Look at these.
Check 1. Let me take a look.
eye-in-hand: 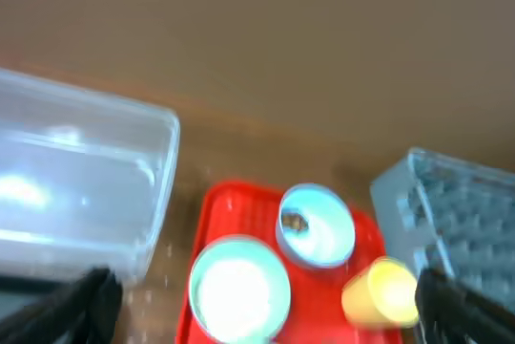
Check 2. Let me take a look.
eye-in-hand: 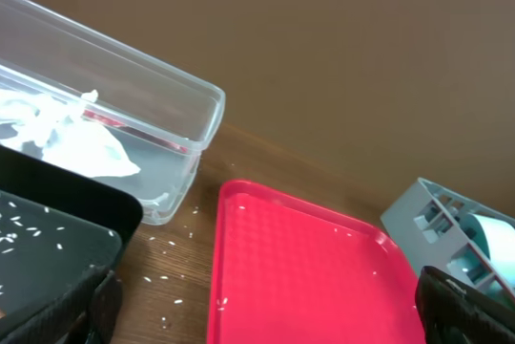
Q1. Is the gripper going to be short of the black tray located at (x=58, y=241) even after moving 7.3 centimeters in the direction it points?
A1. Yes.

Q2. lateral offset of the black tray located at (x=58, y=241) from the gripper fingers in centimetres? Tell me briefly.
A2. Roughly 17.5 centimeters left for the black tray located at (x=58, y=241).

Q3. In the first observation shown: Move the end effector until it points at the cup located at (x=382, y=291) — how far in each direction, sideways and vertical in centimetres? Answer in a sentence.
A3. Translate 14.1 centimeters right and 22.3 centimeters down.

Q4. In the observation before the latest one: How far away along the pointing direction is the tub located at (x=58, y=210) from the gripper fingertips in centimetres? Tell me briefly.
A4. 24.4 centimeters forward.

